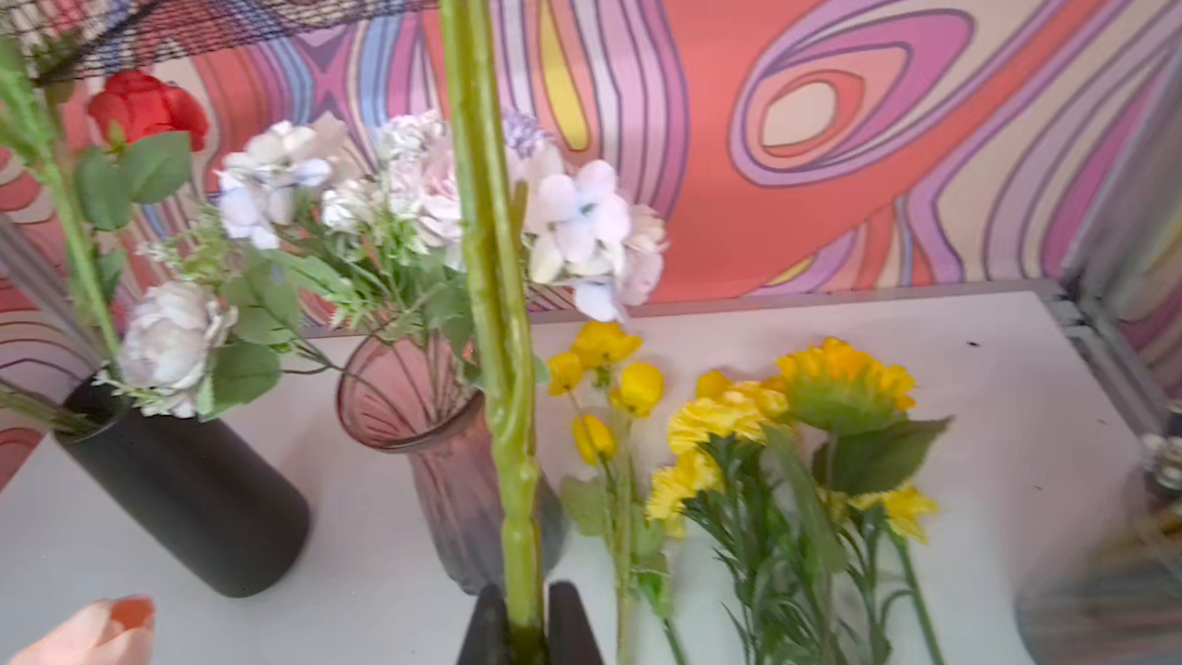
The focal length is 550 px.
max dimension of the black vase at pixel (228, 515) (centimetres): 22.0
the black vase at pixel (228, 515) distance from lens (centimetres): 45.0
